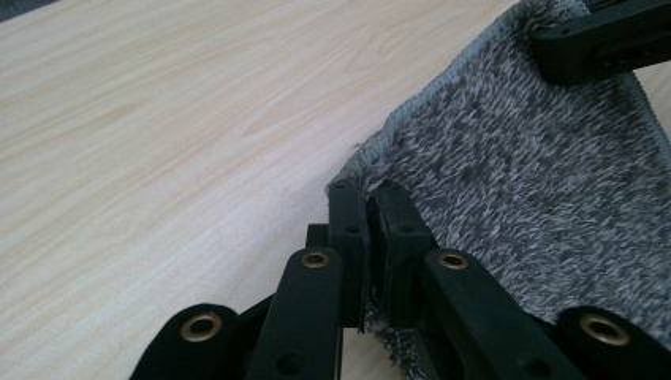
Seen from the camera, of the surface at <68, 98> and the surface at <173, 249> the further one is the surface at <68, 98>.
Seen from the camera, of the surface at <516, 260> and the surface at <475, 273> the further one is the surface at <516, 260>.
Seen from the camera, of the surface at <217, 54> and the surface at <92, 331> the further one is the surface at <217, 54>.
Between the surface at <92, 331> and the surface at <475, 273>, the distance is 15 centimetres.
From the viewpoint of this photo, the surface at <602, 260> is 16 centimetres away.
The distance from the surface at <602, 260> to the surface at <68, 98> is 29 centimetres.
